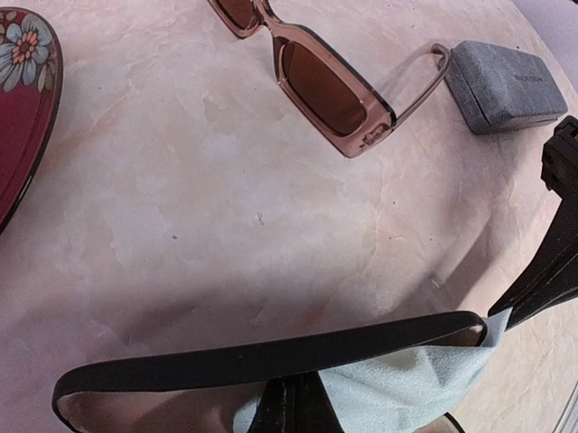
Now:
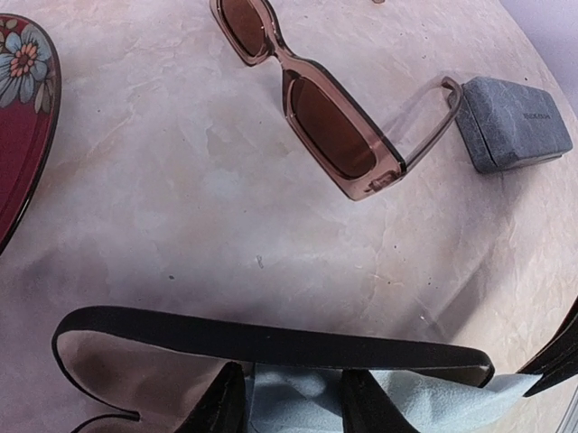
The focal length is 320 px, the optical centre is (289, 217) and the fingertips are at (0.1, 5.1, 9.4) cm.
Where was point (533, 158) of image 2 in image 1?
[526, 117]
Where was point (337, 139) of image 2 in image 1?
[328, 98]
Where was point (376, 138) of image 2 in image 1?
[364, 91]
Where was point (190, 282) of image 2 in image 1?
[192, 240]
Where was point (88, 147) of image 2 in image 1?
[91, 121]
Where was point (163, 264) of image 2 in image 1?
[166, 224]
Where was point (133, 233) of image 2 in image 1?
[136, 197]
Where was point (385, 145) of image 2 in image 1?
[375, 98]
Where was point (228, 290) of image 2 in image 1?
[229, 247]
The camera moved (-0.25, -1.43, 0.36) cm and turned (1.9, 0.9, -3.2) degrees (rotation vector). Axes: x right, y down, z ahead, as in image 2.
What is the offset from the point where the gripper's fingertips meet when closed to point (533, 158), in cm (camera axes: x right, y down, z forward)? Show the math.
In image 1: (526, 117)
Lens distortion: too large to triangulate
Depth ≈ 17.9 cm
Right of the camera ≈ 17.4 cm
Down from the camera ≈ -4.2 cm
From the fingertips = (right, down, depth) - fingertips = (17.4, -4.2, 17.9) - (0.1, 5.1, 9.4) = (17.3, -9.3, 8.5) cm
Is that point where the fingertips would close? no
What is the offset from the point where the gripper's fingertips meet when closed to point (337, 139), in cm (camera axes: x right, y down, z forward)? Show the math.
In image 1: (328, 98)
Lens distortion: too large to triangulate
Depth ≈ 13.3 cm
Right of the camera = (x - centre x) * depth / focal length = (337 - 289) * 13.3 / 320 = 2.0 cm
Down from the camera = (y - centre y) * depth / focal length = (139 - 217) * 13.3 / 320 = -3.2 cm
From the fingertips = (right, down, depth) - fingertips = (2.0, -3.2, 13.3) - (0.1, 5.1, 9.4) = (1.9, -8.3, 3.9) cm
Is that point where the fingertips would close? no
